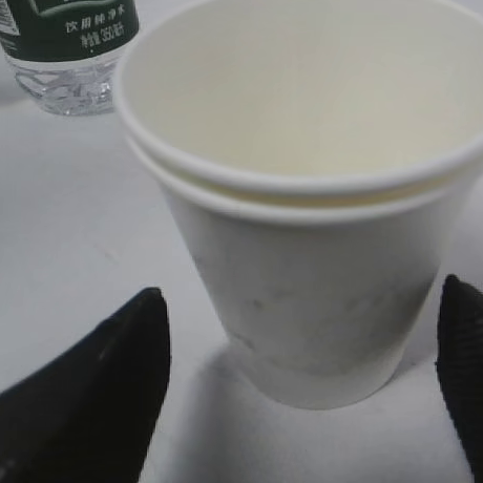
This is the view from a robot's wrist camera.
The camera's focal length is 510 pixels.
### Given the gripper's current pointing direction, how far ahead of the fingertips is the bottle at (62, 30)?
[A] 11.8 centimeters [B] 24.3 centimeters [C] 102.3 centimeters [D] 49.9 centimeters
[A] 11.8 centimeters

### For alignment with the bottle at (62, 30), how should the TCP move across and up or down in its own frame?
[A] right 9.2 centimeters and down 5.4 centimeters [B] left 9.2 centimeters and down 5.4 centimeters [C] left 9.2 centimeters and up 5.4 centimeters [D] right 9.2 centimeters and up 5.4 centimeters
[C] left 9.2 centimeters and up 5.4 centimeters

